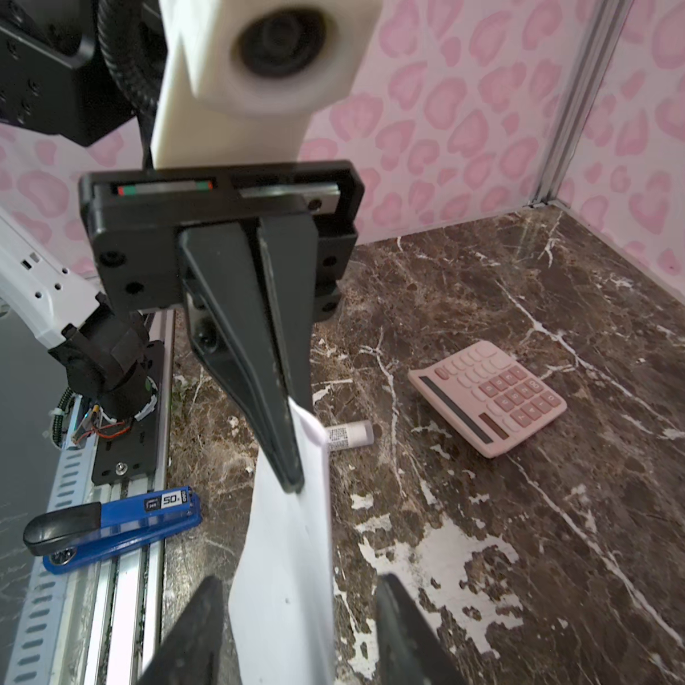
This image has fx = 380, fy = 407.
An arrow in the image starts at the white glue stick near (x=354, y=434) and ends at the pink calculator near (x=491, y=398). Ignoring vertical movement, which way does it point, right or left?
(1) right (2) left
1
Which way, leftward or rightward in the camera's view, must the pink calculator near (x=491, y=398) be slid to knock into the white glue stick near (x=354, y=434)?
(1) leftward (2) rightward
1
